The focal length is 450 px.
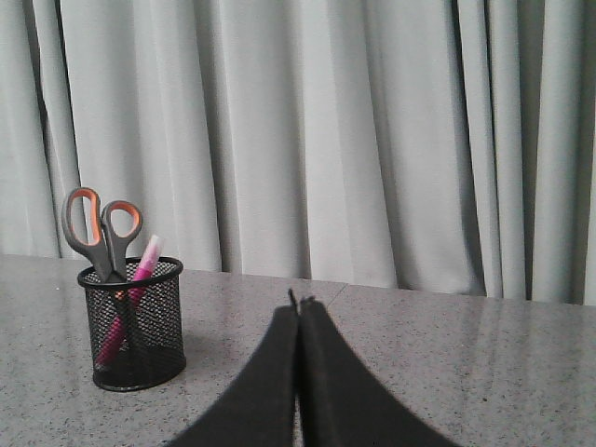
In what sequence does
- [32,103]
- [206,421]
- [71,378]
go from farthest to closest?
[32,103]
[71,378]
[206,421]

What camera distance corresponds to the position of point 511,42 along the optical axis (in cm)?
57.6

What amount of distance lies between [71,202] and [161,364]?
7.13 inches

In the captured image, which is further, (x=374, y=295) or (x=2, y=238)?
(x=2, y=238)

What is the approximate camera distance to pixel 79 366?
0.438 metres

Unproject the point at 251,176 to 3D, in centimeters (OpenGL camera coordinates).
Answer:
(-7.7, 5.8, -70.3)

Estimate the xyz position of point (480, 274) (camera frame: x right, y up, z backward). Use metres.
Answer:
(0.254, -0.086, -0.651)

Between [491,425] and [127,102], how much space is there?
0.723 metres

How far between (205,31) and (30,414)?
1.905ft

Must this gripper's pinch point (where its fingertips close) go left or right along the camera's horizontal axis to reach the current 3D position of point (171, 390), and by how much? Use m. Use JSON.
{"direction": "left", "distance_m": 0.111}

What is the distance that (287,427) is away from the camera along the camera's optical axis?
0.210 ft

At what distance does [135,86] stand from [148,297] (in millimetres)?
521

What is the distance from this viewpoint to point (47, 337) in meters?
0.506

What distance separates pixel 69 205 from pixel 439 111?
18.50 inches

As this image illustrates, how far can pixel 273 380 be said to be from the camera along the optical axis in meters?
0.078

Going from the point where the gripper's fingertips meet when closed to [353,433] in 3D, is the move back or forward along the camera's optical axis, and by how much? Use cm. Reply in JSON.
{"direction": "back", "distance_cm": 5.5}

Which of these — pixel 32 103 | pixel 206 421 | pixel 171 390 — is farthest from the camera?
pixel 32 103

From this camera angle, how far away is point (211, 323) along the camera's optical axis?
53.2 cm

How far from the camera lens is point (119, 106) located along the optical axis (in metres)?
0.784

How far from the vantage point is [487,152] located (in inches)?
23.69

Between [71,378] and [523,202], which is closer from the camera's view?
[71,378]

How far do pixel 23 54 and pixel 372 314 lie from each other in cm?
76.5

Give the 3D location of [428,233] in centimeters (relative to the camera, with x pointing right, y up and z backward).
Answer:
(18.5, -2.8, -66.2)

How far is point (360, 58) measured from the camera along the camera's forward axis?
0.632 meters

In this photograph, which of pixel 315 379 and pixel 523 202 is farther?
pixel 523 202

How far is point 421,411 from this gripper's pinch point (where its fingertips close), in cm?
27.5

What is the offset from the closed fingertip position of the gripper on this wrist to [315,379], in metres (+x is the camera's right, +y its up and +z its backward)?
(0.002, 0.003, 0.038)
